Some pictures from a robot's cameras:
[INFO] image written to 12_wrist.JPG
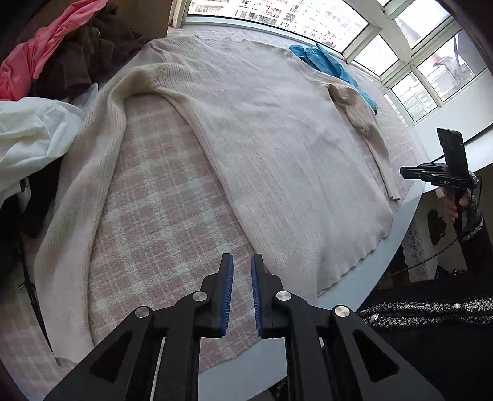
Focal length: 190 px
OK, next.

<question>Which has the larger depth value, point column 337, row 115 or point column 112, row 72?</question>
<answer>point column 337, row 115</answer>
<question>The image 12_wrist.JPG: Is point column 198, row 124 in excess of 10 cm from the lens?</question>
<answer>yes</answer>
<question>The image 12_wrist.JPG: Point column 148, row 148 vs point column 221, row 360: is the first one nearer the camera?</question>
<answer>no</answer>
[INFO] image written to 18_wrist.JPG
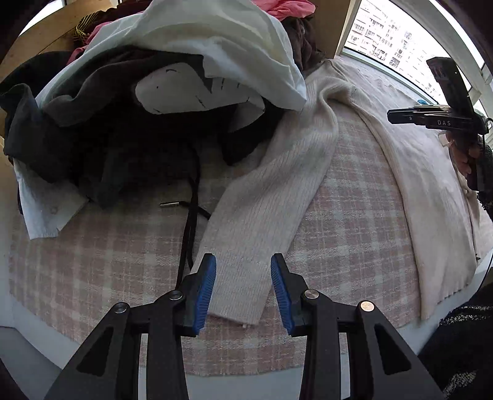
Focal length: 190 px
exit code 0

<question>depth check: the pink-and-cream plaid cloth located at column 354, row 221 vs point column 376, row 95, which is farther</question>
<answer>point column 376, row 95</answer>
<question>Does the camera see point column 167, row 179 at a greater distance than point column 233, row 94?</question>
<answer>yes</answer>
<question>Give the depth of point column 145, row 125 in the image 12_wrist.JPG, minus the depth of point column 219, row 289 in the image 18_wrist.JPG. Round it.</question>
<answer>5 cm</answer>
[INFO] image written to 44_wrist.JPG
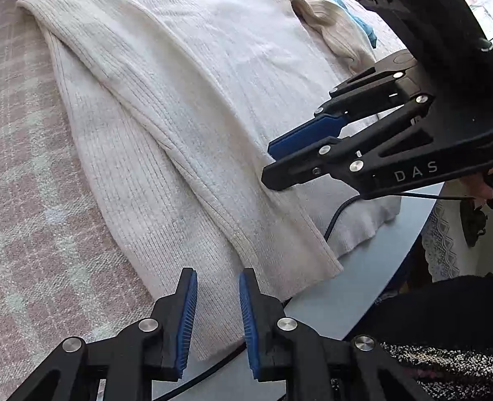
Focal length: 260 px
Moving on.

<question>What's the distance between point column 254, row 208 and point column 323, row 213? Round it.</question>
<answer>7 cm</answer>
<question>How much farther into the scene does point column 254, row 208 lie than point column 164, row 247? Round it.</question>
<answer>3 cm</answer>
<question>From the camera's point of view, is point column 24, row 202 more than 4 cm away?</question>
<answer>yes</answer>
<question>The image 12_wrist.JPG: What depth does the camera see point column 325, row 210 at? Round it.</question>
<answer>23 cm</answer>
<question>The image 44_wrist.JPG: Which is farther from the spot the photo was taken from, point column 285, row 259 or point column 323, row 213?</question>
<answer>point column 323, row 213</answer>
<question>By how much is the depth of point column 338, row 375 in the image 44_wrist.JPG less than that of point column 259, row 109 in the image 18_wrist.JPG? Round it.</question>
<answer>9 cm</answer>
